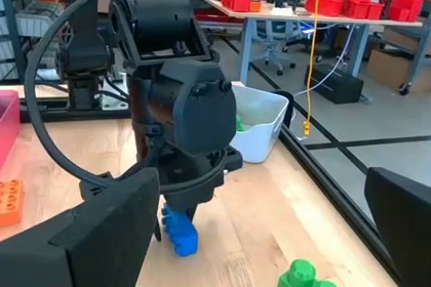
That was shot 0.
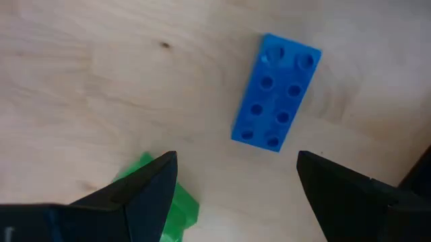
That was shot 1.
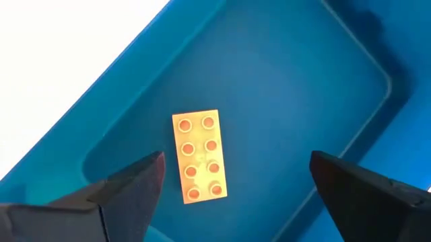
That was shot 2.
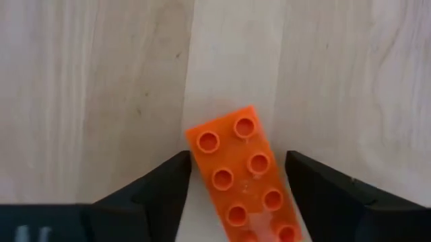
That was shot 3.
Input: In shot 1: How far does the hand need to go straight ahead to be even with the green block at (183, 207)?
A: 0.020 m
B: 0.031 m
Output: B
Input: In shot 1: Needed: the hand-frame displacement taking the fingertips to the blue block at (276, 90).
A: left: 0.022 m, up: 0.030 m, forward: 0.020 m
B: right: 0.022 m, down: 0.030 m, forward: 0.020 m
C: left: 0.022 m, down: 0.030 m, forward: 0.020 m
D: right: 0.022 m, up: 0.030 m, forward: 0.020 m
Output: D
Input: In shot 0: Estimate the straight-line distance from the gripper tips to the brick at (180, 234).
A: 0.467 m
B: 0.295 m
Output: B
